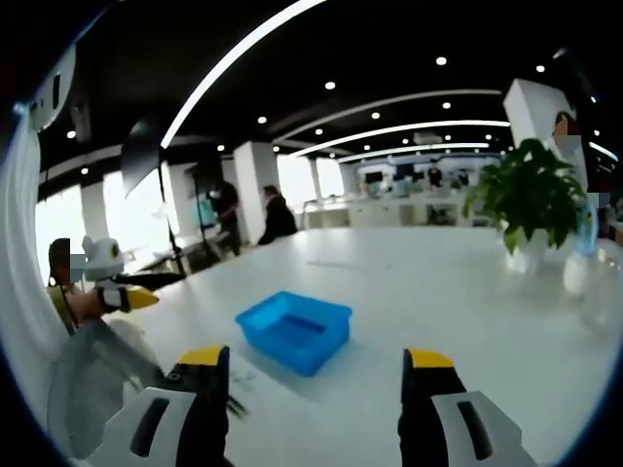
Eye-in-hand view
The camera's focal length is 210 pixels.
How far does the surface at column 473, row 209 lie from the point of view of this shot in mm? Leave out the unit.

1666

Roughly how far is the surface at column 473, row 209 from the surface at column 316, row 222 in the actual scene in mm? Leave out the unit.

2618

What's the depth of the surface at column 184, row 139 in this frame in mm? Leave out the unit.

2926

Tell me which of the surface at column 470, row 373 and the surface at column 154, row 286 sits nearer to the lens.

surface at column 470, row 373

Would you say the surface at column 154, row 326 or the surface at column 316, row 222 is farther from the camera?

surface at column 316, row 222

For the log: distance between the surface at column 154, row 326 and the surface at column 263, row 270 in mm? Leave out the unit.

423

camera to the surface at column 263, row 270 distance pls
Give it in mm. Leave out the unit.

721

